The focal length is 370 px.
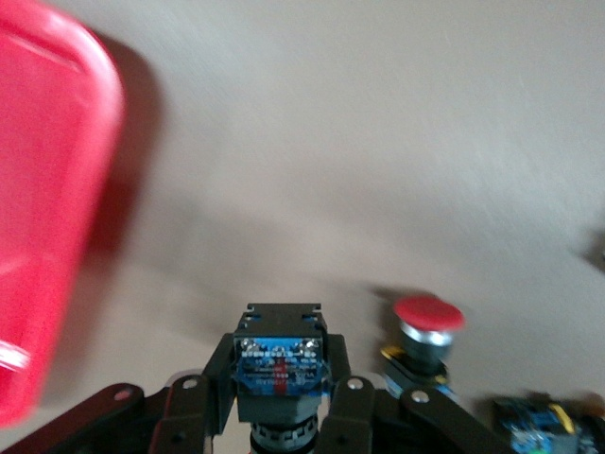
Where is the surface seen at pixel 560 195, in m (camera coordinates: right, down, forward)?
(0.148, -0.021, 0.211)

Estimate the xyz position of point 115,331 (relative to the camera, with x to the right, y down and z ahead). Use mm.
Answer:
(-130, 69, 250)

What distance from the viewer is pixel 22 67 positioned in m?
0.206

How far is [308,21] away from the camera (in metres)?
0.194

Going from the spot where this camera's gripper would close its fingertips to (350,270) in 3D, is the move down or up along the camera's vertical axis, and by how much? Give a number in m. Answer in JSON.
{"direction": "up", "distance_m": 0.037}

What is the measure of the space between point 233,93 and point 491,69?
0.141 m

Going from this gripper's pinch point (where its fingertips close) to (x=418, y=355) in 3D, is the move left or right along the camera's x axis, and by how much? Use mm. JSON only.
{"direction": "right", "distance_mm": 75}

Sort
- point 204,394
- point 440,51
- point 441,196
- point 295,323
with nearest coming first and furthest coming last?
point 204,394
point 295,323
point 440,51
point 441,196

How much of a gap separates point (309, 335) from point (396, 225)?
11.0 cm

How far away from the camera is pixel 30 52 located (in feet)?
0.667

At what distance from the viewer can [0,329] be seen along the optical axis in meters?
0.252

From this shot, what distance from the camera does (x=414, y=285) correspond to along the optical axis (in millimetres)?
231

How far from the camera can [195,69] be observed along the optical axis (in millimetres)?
203

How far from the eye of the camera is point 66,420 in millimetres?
98

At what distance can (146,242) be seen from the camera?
0.760 feet

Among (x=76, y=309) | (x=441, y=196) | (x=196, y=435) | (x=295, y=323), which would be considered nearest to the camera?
(x=196, y=435)

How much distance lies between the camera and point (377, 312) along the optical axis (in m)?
0.237

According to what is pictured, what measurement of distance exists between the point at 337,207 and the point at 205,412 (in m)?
0.144

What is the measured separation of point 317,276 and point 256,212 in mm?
55

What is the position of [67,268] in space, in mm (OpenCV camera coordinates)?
(-136, 21, 208)

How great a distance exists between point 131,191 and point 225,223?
0.060m

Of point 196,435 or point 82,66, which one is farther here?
point 82,66

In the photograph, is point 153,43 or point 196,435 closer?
point 196,435

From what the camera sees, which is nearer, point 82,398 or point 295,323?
point 295,323

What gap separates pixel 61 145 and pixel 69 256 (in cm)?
6.8

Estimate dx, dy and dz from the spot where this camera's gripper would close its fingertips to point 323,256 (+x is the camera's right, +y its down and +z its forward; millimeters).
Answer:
(22, -46, 64)

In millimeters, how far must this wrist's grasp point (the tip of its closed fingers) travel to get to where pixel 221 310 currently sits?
90
